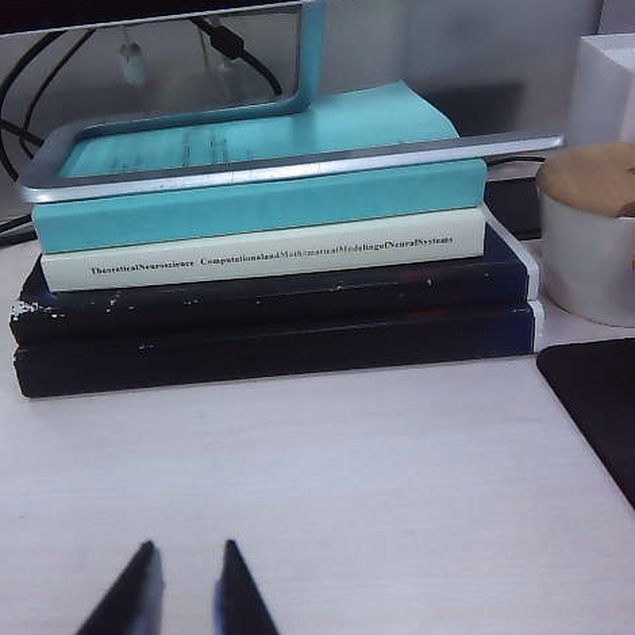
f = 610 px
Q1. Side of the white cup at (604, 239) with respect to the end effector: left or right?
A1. right

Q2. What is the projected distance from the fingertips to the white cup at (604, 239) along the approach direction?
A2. 25.2 centimeters

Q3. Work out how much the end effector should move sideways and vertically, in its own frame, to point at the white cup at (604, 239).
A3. right 19.6 centimeters / down 6.1 centimeters

